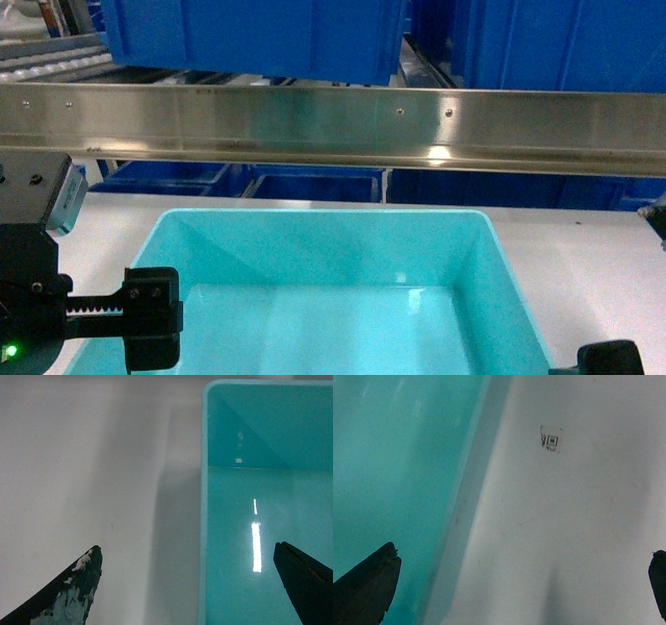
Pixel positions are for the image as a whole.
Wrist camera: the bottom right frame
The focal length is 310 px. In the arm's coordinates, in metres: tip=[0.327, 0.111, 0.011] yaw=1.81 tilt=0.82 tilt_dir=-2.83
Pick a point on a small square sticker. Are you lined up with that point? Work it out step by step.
Small square sticker: pixel (551, 440)
Going straight down, the gripper lands at: (524, 563)
Gap right in the picture ≈ 0.020 m
Gap up in the picture ≈ 0.089 m
Picture right, in the arm's axes = (cos(yaw), sin(yaw)) = (cos(1.81), sin(1.81)) = (-0.237, 0.972)
Picture up, in the arm's axes = (-sin(yaw), cos(yaw)) = (-0.972, -0.237)
Move = gap right × picture right + gap up × picture up = 0.020 × (-0.237, 0.972) + 0.089 × (-0.972, -0.237) = (-0.091, -0.002) m
New position = tip + move = (0.327, 0.111) + (-0.091, -0.002) = (0.236, 0.109) m
Length of the move = √((-0.091)² + (-0.002)²) = 0.091 m
Lined up (within 0.02 m)? 0.091 ≥ 0.02, so no
